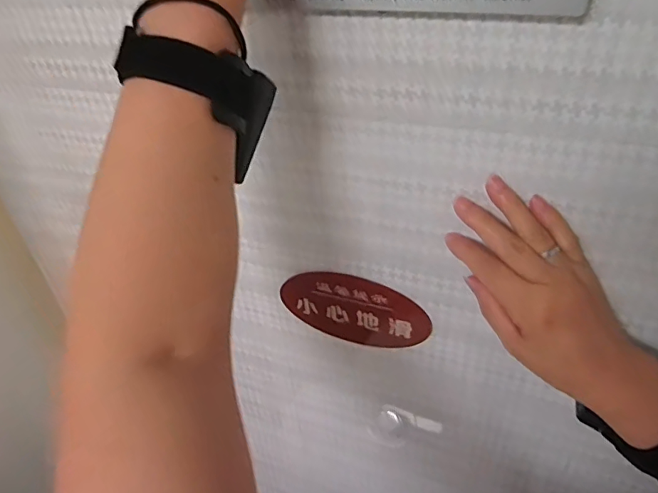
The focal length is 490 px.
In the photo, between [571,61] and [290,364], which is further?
[290,364]

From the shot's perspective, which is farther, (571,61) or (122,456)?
(571,61)

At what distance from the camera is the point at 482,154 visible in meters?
0.330

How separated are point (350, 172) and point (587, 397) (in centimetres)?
22.5

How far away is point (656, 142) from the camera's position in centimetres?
29.0

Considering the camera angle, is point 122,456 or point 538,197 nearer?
point 122,456

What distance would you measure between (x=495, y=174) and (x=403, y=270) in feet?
0.386

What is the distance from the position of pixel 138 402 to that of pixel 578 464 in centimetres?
44.3

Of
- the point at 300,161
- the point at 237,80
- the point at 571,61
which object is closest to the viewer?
the point at 237,80

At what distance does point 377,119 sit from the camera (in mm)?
342

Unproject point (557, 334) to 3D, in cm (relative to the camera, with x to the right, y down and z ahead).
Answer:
(14.4, 5.6, 31.3)

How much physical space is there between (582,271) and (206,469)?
262mm

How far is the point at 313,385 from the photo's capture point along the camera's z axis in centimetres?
57.7

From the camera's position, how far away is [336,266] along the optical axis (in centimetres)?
44.3

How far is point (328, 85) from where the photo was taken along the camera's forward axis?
1.116 feet

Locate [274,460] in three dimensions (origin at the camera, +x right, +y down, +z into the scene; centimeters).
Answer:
(-8.0, 31.2, 72.2)

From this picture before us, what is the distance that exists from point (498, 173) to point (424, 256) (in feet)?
0.308

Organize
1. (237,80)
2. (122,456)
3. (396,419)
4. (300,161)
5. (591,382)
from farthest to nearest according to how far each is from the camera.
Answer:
1. (396,419)
2. (300,161)
3. (591,382)
4. (237,80)
5. (122,456)

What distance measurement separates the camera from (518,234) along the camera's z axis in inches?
12.93

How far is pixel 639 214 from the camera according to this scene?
318mm

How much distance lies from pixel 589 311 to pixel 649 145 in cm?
10.7

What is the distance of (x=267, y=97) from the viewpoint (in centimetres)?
31.2

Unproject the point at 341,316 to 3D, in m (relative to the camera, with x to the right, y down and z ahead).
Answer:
(0.012, 0.067, 0.470)
